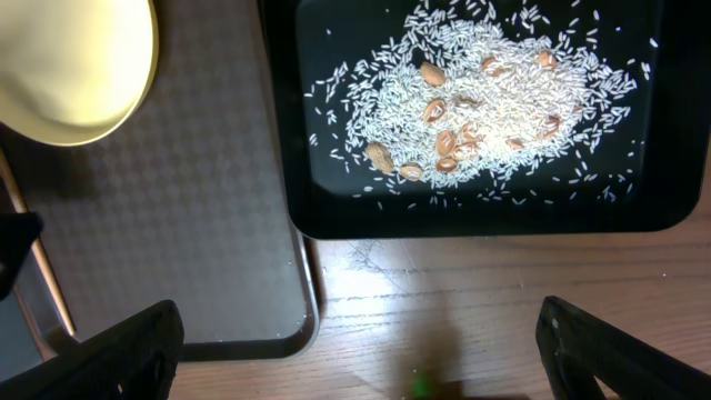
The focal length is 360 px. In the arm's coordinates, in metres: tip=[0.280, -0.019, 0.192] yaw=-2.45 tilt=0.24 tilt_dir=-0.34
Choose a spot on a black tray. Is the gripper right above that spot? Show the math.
Black tray: at (668, 122)
Going straight down, the gripper lands at: (384, 185)
Offset right in the image: about 0.193 m
Offset up in the image: about 0.051 m
Image right, in the arm's axes = (cos(yaw), sin(yaw)) = (cos(-2.45), sin(-2.45)) = (-0.770, -0.638)
Image up, in the arm's axes = (-sin(yaw), cos(yaw)) = (0.638, -0.770)
Move = offset right * image right + offset up * image up = 0.193 * (-0.770, -0.638) + 0.051 * (0.638, -0.770) = (-0.116, -0.162) m
Goal = tip + move = (0.280, -0.019) + (-0.116, -0.162) = (0.164, -0.181) m
Distance to move = sqrt((-0.116)^2 + (-0.162)^2) = 0.199 m
Lined up (within 0.02 m)? 0.199 >= 0.02, so no
